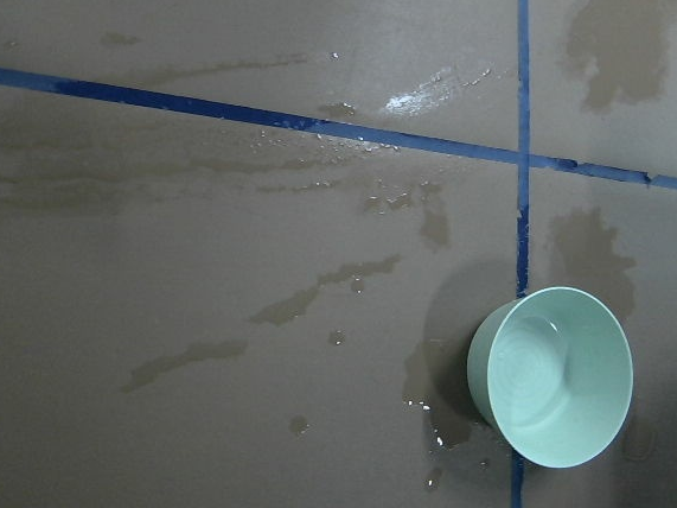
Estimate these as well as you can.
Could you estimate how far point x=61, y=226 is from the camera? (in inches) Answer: Around 12.5in.
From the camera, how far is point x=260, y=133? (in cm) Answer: About 35.8cm from the camera.
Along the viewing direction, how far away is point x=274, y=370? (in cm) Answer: It's 35.2cm away.
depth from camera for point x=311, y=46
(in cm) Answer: The camera is 37.3cm from point x=311, y=46.
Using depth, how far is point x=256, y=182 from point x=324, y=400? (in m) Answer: Somewhere around 0.148m.
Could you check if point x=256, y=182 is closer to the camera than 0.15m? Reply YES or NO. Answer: NO
